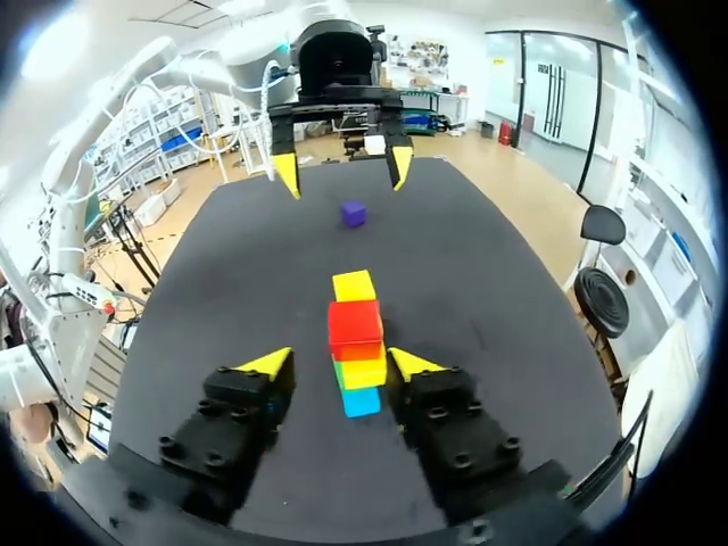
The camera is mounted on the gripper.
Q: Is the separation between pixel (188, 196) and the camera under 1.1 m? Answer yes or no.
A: no
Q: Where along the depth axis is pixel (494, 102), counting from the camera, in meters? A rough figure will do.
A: 3.3 m
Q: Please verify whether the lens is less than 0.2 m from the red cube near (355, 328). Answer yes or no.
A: yes
